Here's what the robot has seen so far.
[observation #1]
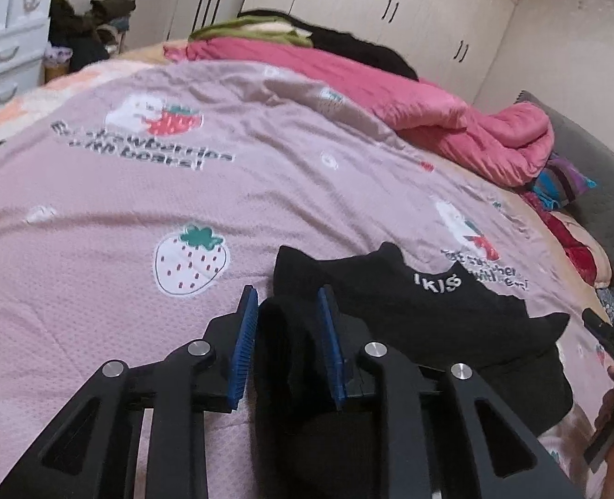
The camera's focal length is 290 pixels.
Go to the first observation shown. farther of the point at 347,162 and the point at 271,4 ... the point at 271,4
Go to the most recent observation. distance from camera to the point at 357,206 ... 37.3cm
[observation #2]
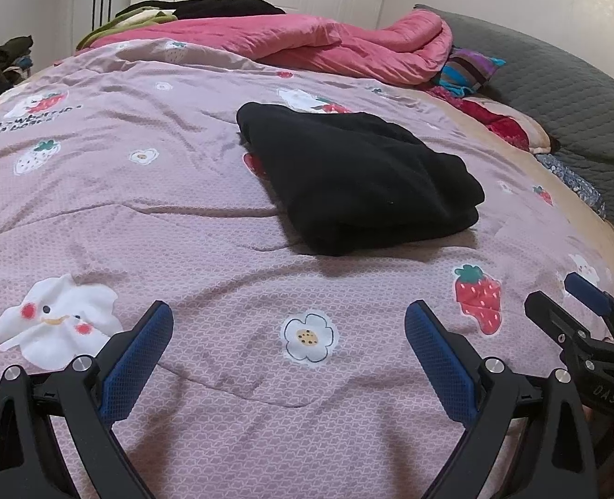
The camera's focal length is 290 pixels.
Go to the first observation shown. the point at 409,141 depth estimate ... 81.0cm
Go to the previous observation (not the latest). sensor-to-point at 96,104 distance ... 31.8cm
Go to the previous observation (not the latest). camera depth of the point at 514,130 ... 108.9cm
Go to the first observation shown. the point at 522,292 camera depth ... 40.6cm
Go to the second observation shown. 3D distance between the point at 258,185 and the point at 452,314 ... 20.8cm
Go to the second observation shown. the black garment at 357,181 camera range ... 20.0cm
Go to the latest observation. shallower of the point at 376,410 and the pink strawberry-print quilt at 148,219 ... the point at 376,410
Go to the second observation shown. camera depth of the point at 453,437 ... 11.8cm
